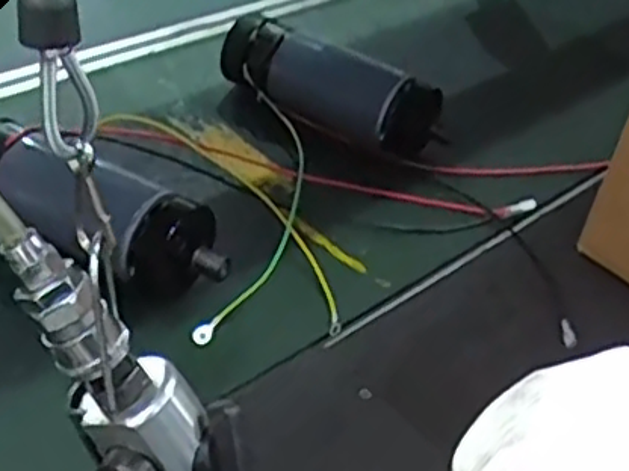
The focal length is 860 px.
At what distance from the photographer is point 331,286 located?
646mm

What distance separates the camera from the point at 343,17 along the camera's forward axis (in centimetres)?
110.1

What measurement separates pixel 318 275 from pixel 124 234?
0.493 feet

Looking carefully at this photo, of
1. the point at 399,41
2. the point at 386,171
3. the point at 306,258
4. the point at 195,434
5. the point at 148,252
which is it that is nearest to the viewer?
the point at 195,434

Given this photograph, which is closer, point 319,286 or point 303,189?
point 319,286

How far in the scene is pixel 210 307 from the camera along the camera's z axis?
0.601 metres

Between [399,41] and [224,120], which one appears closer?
[224,120]

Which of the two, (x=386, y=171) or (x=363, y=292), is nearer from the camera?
(x=363, y=292)

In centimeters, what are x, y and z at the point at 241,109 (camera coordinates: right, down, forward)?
(-7.2, -12.3, 84.1)

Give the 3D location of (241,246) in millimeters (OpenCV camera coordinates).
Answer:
(-54, 8, 638)

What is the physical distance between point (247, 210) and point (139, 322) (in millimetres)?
133

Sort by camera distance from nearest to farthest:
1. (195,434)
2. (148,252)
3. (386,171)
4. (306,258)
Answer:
(195,434) < (148,252) < (306,258) < (386,171)

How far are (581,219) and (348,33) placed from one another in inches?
19.77

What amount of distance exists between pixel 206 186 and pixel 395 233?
0.161 m

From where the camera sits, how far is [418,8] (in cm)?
108.6

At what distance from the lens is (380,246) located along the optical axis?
2.284 feet

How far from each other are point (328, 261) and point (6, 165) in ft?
0.810

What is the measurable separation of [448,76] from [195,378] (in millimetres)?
610

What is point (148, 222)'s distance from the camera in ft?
1.935

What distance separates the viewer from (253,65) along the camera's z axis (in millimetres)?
833

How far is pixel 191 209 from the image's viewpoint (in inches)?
23.79

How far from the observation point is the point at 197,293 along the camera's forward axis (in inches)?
24.04

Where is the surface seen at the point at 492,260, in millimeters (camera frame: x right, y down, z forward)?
(144, 20, 697)
